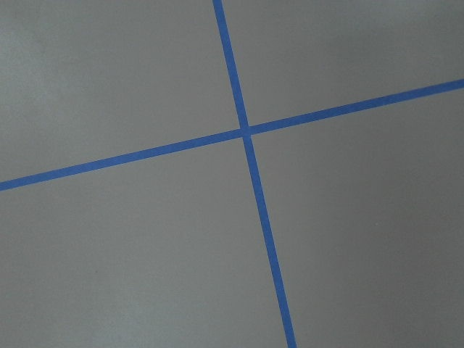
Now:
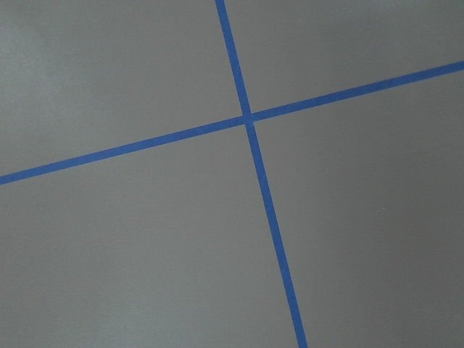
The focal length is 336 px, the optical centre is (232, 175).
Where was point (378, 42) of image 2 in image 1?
[377, 58]
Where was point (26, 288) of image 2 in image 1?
[21, 295]
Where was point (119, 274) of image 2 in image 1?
[114, 283]
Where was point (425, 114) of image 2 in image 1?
[421, 132]
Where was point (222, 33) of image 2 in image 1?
[222, 45]
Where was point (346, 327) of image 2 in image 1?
[337, 339]
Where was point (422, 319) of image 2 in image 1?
[411, 332]
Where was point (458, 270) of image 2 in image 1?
[448, 285]
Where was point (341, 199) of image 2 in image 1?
[335, 213]
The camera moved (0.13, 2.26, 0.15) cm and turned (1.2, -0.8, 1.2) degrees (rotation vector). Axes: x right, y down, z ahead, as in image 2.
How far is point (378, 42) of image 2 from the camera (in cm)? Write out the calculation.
In image 1: (377, 58)
Lens distortion: small
With the camera's turn undone = (377, 58) rotated by (-1.2, 0.8, -1.2) degrees = (379, 62)
Shift in y = 62 - 42 = 20 px
Pixels from centre = 62 - 175 = -113 px
Depth = (focal length * move down - pixels from centre * move ahead) / shift = (336 * 2.26 - (-113) * 0.15) / 20 = (759.36 - (-16.95)) / 20 = 776.31 / 20 = 38.8 cm
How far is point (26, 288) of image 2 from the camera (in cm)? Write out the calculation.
In image 1: (21, 295)
Lens distortion: small
With the camera's turn undone = (21, 295) rotated by (-1.2, 0.8, -1.2) degrees = (28, 306)
Shift in y = 306 - 288 = 18 px
Pixels from centre = 306 - 175 = 131 px
Depth = (focal length * move down - pixels from centre * move ahead) / shift = (336 * 2.26 - 131 * 0.15) / 18 = (759.36 - 19.65) / 18 = 739.71 / 18 = 41.1 cm
